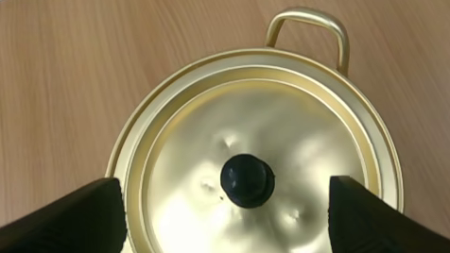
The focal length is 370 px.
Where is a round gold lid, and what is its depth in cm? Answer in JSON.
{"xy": [283, 131], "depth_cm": 22.3}
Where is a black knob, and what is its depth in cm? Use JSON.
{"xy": [247, 181], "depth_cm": 18.5}
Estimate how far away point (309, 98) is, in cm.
23.3
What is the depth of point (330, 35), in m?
0.318
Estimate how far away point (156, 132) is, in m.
0.228
